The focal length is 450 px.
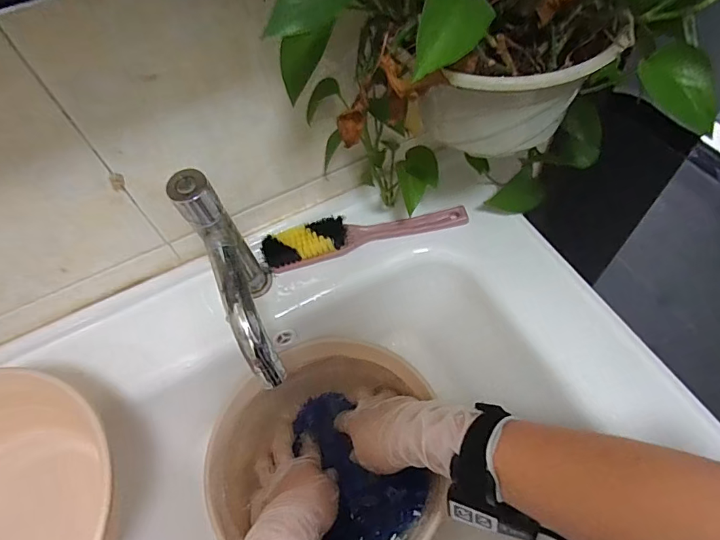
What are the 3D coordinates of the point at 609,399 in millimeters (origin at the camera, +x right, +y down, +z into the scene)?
(222, 116, 399)

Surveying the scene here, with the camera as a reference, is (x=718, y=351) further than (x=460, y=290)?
Yes

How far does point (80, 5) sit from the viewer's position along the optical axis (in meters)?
0.28

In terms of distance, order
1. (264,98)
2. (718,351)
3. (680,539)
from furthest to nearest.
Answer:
(718,351) > (264,98) > (680,539)

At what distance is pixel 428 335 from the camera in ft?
1.73

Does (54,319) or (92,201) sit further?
(54,319)

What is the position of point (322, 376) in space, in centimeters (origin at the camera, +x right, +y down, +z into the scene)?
(-4.2, 12.1, 50.8)

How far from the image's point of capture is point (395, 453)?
1.191 feet

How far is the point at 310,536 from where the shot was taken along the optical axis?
1.116ft

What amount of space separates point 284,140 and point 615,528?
0.39 meters

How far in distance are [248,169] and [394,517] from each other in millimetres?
356

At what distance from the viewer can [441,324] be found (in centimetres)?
51.7

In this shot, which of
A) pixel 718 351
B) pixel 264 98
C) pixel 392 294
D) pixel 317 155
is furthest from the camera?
pixel 718 351

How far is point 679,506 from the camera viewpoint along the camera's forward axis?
23.4 centimetres

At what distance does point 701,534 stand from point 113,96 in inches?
17.87

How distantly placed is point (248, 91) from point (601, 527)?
0.40 metres

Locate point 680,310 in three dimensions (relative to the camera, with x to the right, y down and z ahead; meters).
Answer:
(1.015, 0.128, 1.419)

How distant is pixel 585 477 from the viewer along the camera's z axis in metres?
0.27

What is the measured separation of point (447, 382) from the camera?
52.6cm

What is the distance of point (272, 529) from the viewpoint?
1.098ft

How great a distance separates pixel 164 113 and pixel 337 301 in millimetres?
269

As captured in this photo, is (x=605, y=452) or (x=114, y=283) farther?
(x=114, y=283)

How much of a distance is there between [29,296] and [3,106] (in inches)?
8.11
